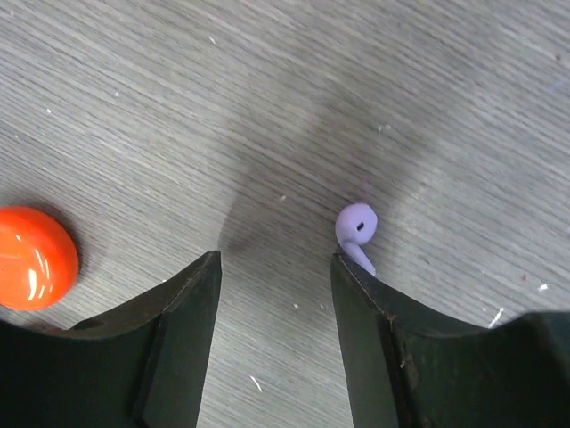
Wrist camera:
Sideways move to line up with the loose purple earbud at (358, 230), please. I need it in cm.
3.4 cm right to line up with the loose purple earbud at (358, 230).

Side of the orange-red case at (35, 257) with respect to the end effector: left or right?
The orange-red case at (35, 257)? left.

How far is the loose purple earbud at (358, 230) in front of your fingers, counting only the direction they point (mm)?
About 5 mm, forward only.

